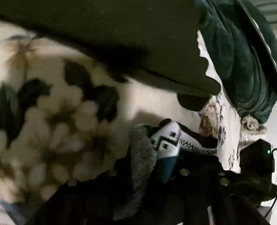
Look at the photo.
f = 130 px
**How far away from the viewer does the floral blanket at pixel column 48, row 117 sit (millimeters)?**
75 millimeters

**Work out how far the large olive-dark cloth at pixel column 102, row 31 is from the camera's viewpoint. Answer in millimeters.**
84 millimeters

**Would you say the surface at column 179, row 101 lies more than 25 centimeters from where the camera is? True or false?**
False

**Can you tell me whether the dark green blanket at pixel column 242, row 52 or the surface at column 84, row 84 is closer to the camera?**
The surface at column 84, row 84

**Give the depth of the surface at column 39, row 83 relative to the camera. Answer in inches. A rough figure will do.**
3 inches

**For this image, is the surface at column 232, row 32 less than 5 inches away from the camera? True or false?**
False

